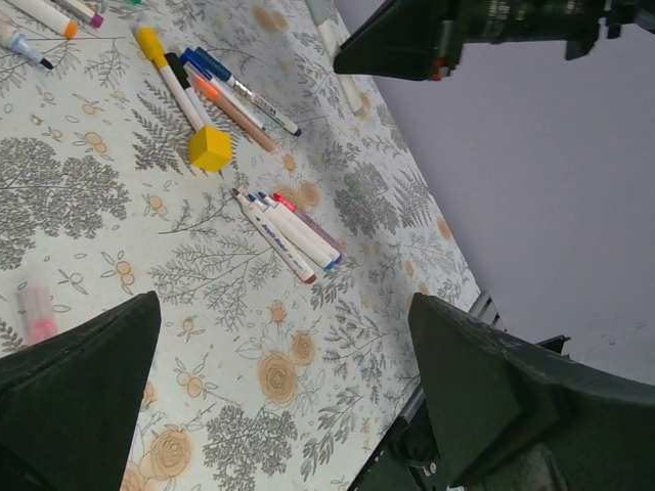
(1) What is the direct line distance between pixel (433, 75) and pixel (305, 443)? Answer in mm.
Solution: approximately 317 millimetres
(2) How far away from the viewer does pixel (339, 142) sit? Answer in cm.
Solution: approximately 57.1 centimetres
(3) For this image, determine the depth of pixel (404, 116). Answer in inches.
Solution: approximately 30.0 inches
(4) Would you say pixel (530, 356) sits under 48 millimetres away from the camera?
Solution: no
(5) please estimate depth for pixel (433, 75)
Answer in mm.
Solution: approximately 377 millimetres
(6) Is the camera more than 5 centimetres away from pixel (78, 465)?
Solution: yes
